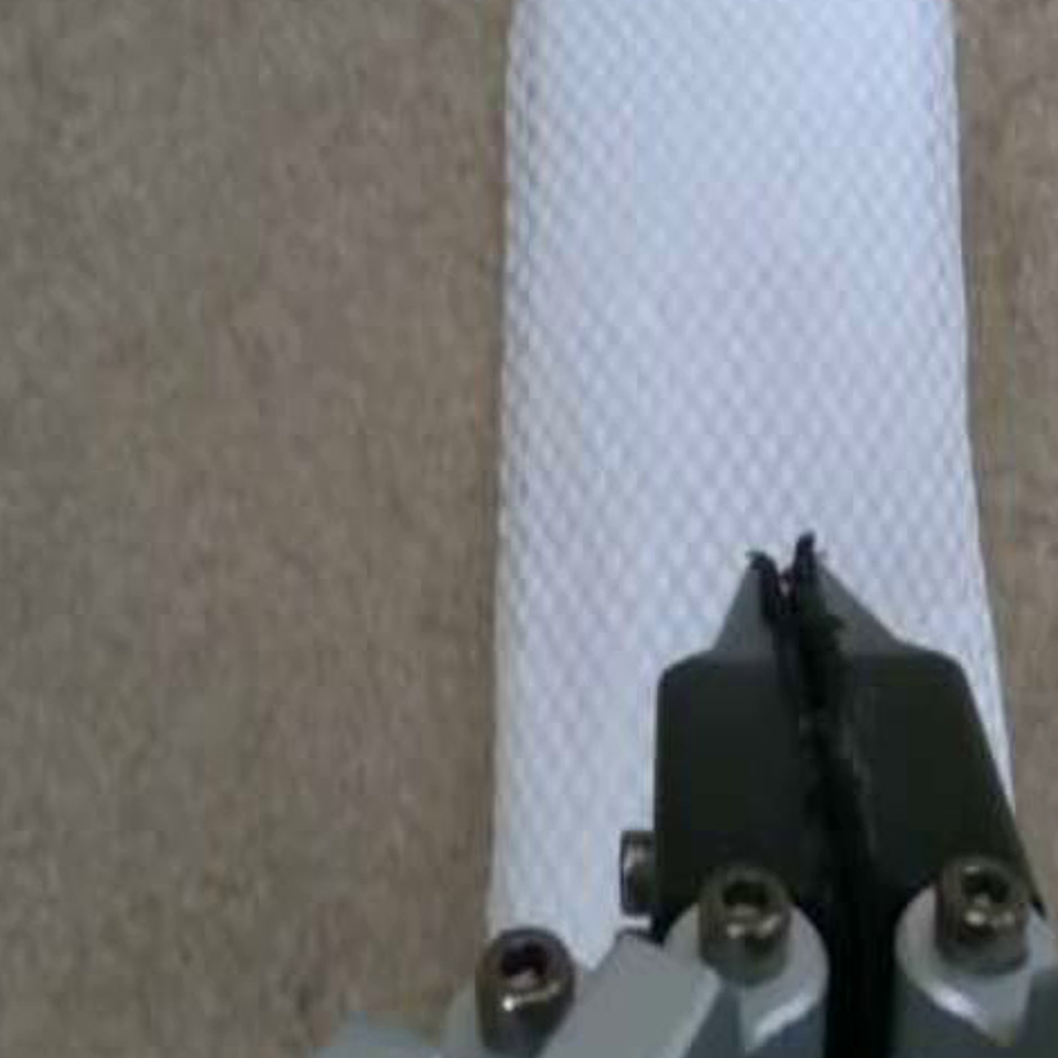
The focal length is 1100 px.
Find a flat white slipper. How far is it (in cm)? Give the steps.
Location: (725, 386)
Endpoints: (500, 398), (966, 407)
Apparent size = √((966 − 500)² + (407 − 398)²) = 466 px
True size ≈ 9.2 cm
Distance = focal length × true size / apparent size = 1100 × 9.2 / 466 = 21.7 cm
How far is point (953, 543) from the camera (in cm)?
21.3
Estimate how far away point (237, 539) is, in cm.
19.8
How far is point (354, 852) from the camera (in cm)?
19.6
